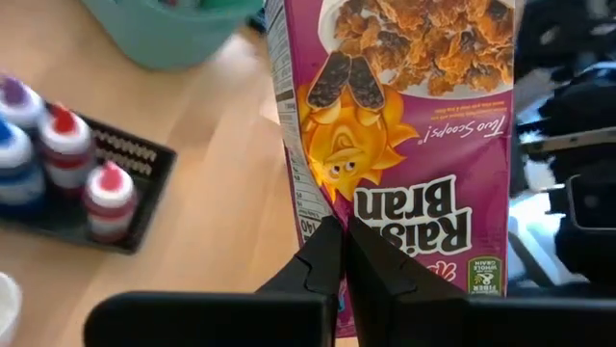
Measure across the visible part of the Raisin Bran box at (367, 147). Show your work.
Real span ≈ 8.3 cm
Edge pixels: (285, 147), (509, 147)
Apparent span = 509 − 285 = 224 px
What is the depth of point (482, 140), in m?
0.113
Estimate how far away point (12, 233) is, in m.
0.264
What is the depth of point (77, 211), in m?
0.294
